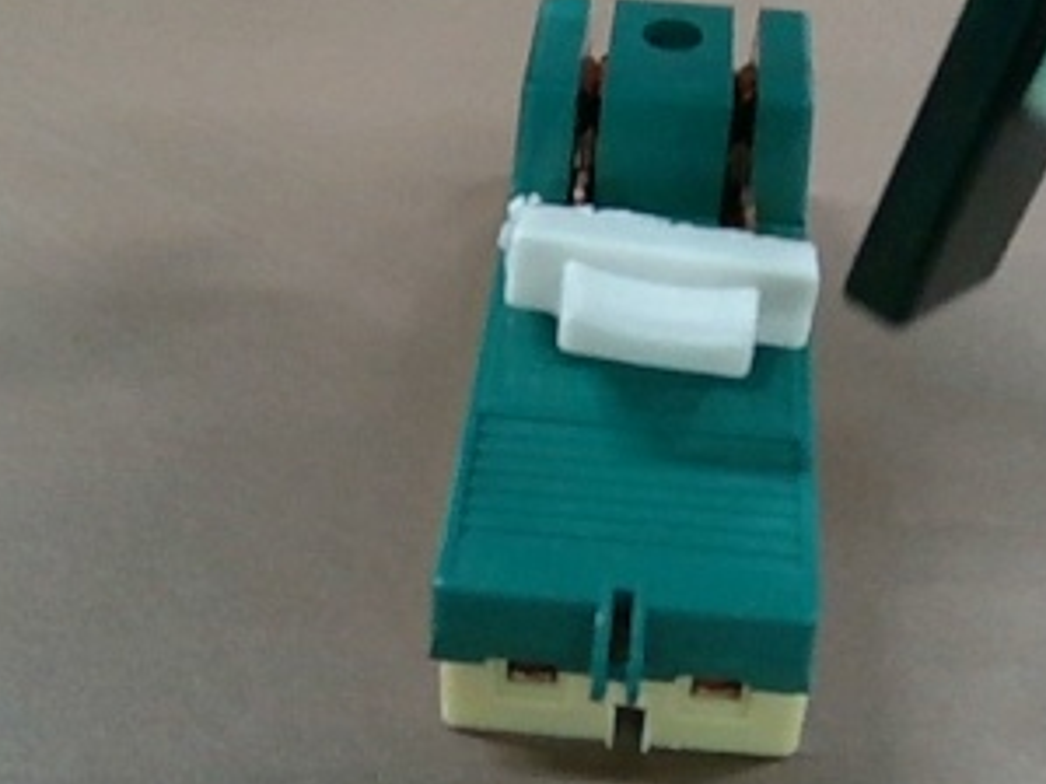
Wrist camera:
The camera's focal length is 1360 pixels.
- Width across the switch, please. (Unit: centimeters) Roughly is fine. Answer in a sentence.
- I'd estimate 4 centimetres.
